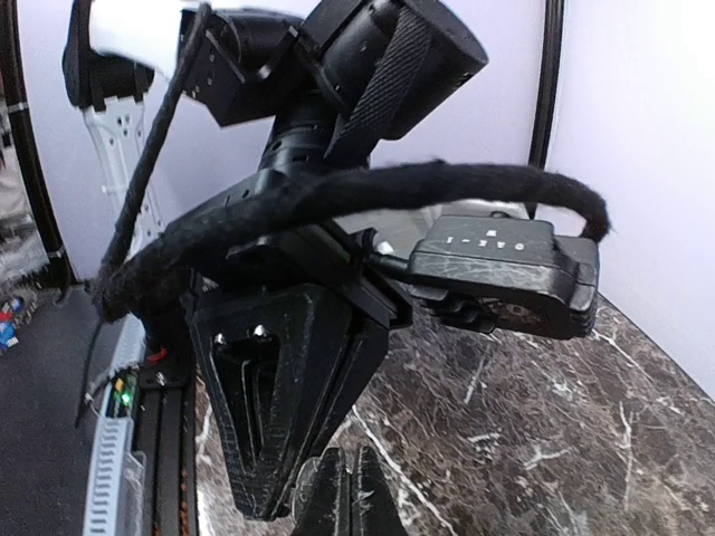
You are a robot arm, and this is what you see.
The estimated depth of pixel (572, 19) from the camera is 578 millimetres.
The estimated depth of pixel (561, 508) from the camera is 299 millimetres.
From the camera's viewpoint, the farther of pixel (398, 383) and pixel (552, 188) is pixel (398, 383).
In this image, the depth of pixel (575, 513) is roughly 290 millimetres.
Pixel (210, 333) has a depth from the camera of 137 millimetres.
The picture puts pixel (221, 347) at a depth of 134 millimetres.
